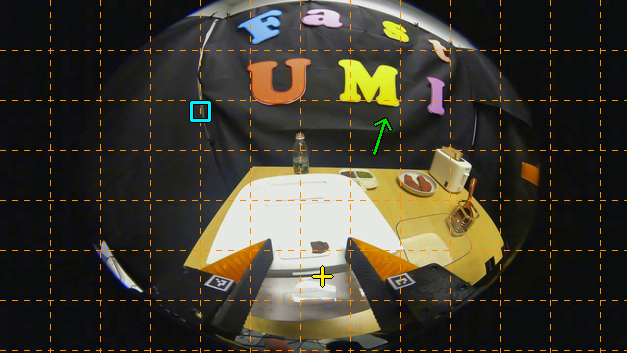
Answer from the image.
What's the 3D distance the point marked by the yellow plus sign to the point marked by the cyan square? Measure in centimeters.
91.9
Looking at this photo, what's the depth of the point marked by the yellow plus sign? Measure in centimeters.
14.8
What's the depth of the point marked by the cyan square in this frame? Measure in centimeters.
58.7
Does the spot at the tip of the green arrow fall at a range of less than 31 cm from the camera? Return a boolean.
False
